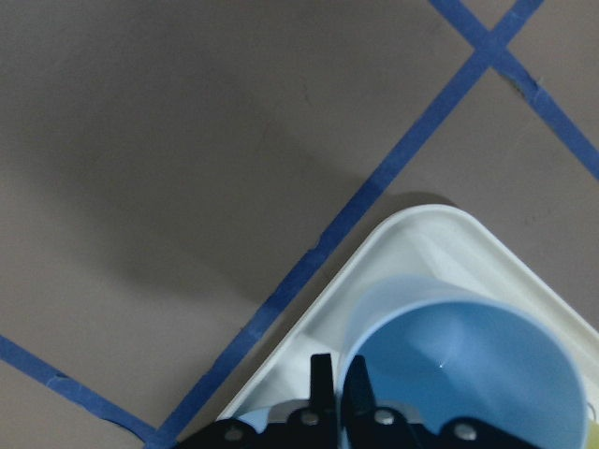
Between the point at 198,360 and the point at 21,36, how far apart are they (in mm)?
154

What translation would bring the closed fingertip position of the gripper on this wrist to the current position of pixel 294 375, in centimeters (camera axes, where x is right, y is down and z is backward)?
(-1.6, 1.5, -5.0)

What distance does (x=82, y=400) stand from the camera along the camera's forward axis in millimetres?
200

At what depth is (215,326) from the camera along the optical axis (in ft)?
0.664

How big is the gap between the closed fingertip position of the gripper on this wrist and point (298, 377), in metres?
0.055

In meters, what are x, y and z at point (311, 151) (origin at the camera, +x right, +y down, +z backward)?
(0.004, -0.033, -0.193)

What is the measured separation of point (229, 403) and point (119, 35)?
0.166m

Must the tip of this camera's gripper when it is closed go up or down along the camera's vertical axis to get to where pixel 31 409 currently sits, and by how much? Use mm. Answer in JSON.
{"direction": "down", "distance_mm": 26}

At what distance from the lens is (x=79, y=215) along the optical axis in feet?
0.603

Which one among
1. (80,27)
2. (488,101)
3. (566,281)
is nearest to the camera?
(80,27)

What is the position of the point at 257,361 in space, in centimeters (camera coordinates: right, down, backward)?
(-2.1, 6.5, -20.9)

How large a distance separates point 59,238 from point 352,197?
0.129 metres

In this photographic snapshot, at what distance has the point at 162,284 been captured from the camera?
19.5 centimetres

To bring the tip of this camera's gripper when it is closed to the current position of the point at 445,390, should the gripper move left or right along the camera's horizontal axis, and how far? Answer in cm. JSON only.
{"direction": "right", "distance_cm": 5.5}

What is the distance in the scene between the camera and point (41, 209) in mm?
181

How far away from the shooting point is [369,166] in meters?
0.198

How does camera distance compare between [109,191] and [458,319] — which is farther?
[458,319]

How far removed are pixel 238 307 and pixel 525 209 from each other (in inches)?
5.82

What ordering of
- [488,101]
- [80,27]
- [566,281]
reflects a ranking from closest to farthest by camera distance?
[80,27], [488,101], [566,281]

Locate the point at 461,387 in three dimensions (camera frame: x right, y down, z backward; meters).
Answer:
(0.074, 0.075, -0.201)

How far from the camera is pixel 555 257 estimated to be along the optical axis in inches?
8.75

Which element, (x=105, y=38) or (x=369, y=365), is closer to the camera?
(x=105, y=38)

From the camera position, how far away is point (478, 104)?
20.0 centimetres

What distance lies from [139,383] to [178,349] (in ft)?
0.079

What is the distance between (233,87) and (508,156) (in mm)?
132

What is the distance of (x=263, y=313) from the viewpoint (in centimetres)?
20.4

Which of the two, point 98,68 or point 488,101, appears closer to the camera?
point 98,68
